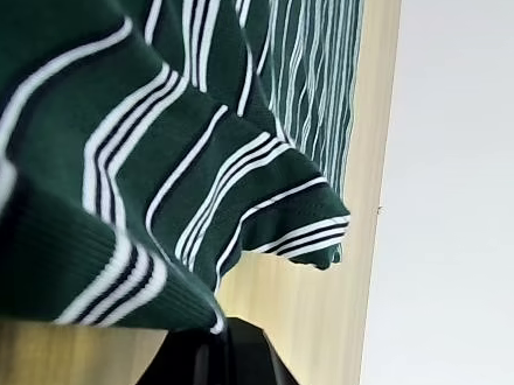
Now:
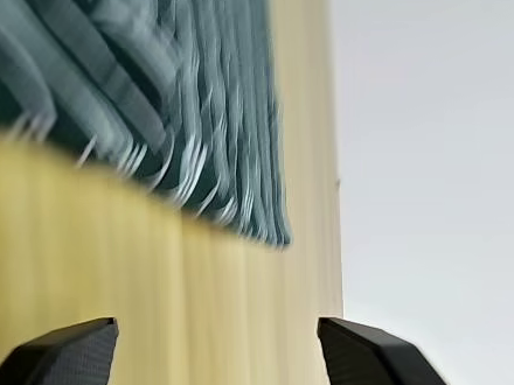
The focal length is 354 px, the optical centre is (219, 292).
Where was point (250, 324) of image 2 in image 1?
[292, 348]
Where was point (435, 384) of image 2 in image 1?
on the gripper
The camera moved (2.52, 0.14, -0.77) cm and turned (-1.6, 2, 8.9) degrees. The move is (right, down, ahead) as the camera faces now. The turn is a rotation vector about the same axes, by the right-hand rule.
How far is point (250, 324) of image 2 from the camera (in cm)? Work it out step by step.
In image 1: (292, 348)
Lens distortion: small
Without the rotation = (292, 348) rotated by (1.6, -2, -8.9) degrees = (286, 327)
Shift in x = 286 − 250 = 36 px
Pixels from centre = 286 − 219 = 67 px
Depth = (focal length × move right − pixels from centre × move ahead) ÷ shift = (354 × 2.52 − 67 × (-0.77)) ÷ 36 = (892.08 − (-51.59)) ÷ 36 = 943.67 ÷ 36 = 26.2 cm
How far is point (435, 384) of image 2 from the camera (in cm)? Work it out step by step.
In image 1: it moves with the camera, so can't triangulate
Estimated depth ≈ 6.2 cm
